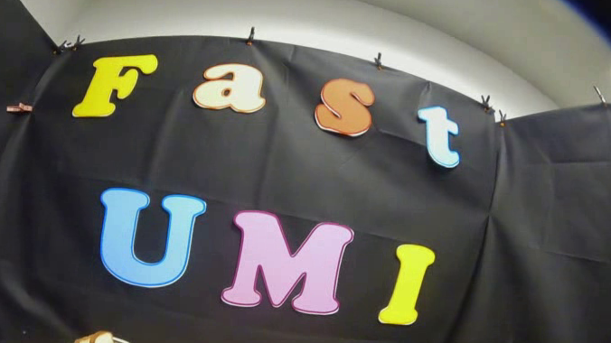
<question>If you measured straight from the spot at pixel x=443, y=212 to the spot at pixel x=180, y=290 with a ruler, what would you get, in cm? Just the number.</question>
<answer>87.4</answer>
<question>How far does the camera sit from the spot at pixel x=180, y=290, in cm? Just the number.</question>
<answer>70.3</answer>
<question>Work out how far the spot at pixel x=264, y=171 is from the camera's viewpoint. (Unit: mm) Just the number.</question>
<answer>837</answer>
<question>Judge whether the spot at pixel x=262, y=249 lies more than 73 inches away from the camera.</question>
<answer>No</answer>
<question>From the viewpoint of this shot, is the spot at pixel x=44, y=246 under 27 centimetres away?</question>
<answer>No</answer>
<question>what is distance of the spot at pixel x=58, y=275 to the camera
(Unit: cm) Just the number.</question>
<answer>63.3</answer>
